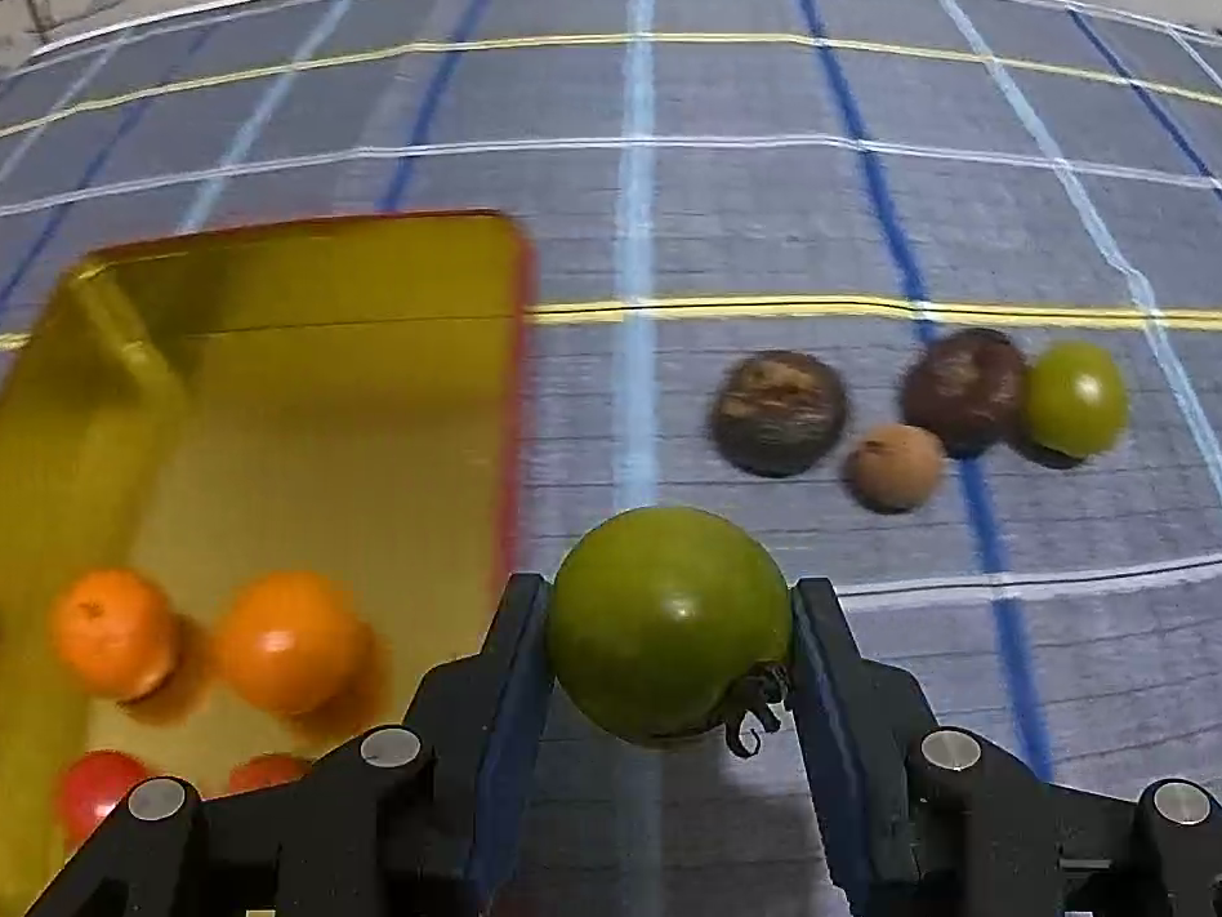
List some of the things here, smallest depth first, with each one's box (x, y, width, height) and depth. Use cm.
1. red tomato: [55, 749, 98, 98], 13.8 cm
2. red tomato: [227, 753, 85, 41], 15.0 cm
3. dark brown round fruit: [844, 423, 102, 90], 21.2 cm
4. dark brown round fruit: [709, 350, 139, 127], 22.1 cm
5. dark brown round fruit: [900, 329, 126, 130], 22.3 cm

